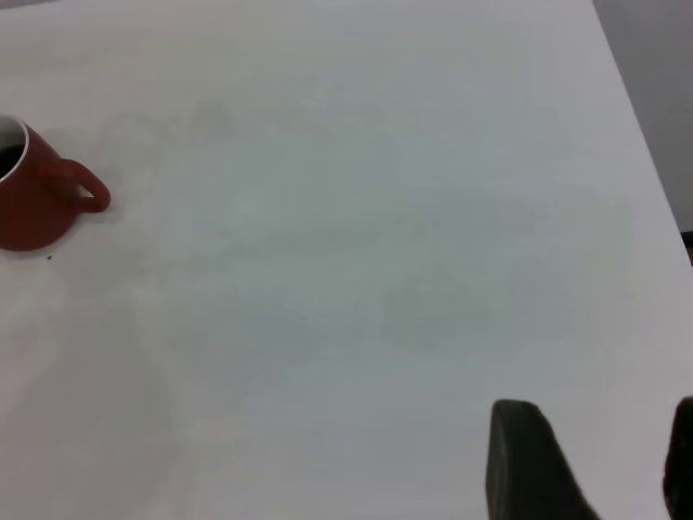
What's the camera depth reading for the spot at pixel (637, 244)? I need it in metres.
around 0.532 meters
I'm wondering how far the spot at pixel (211, 498) is from the spot at pixel (452, 202). I need it in metres.
around 0.304 meters
dist the spot at pixel (421, 499) to the spot at pixel (75, 469)? I need it in metres.
around 0.251 meters
I need to know which of the spot at pixel (421, 499) and the spot at pixel (452, 202) is farther from the camera.
the spot at pixel (452, 202)
